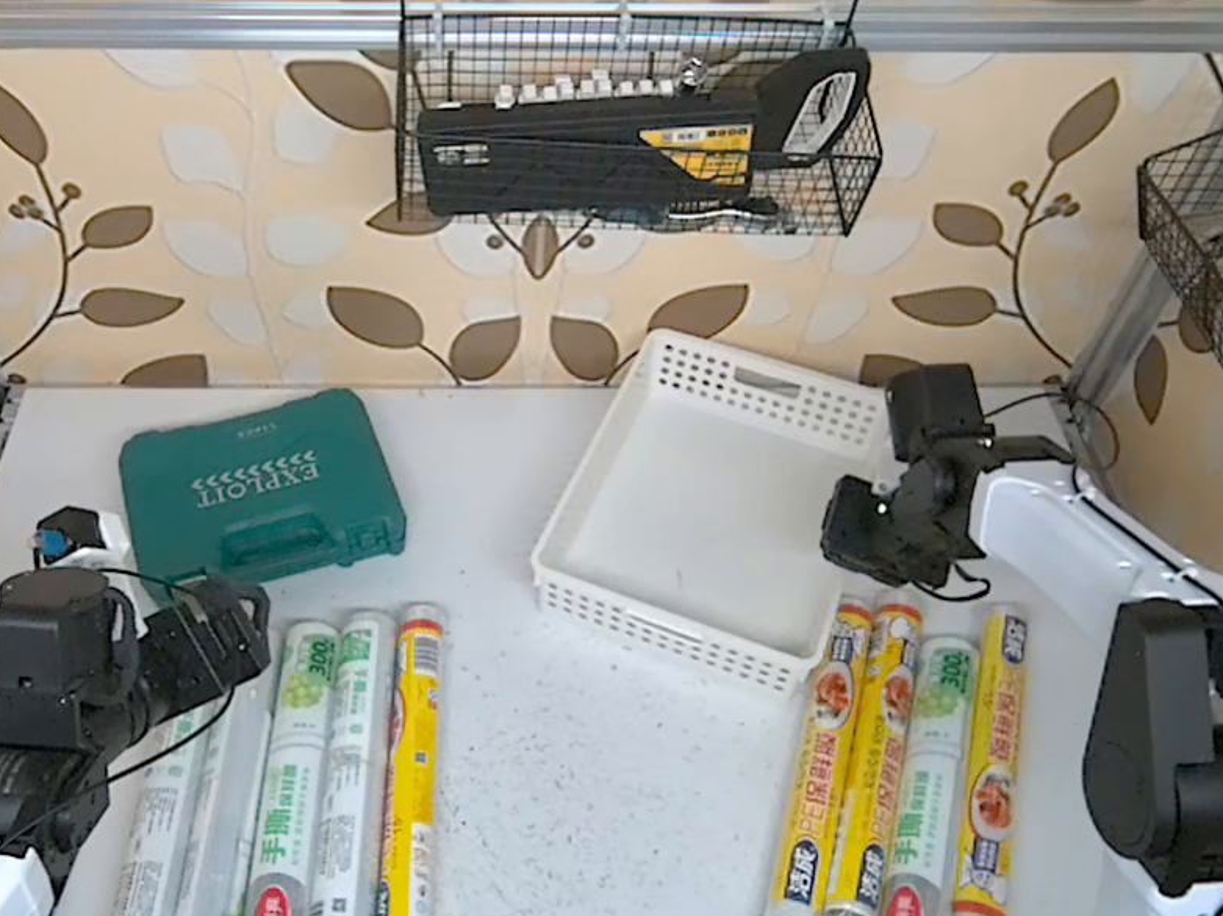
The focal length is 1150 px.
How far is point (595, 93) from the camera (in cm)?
83.3
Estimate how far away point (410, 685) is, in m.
0.966
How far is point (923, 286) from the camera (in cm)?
113.8
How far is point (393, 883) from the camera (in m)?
0.865
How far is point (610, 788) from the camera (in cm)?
94.8
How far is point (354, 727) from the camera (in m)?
0.931
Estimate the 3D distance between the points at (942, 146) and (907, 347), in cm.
24.9
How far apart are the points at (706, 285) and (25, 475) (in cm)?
71.1
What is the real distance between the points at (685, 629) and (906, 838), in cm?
23.0
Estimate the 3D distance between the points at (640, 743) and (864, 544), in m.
0.248
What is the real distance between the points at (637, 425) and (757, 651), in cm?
33.1
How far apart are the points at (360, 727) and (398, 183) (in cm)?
42.8
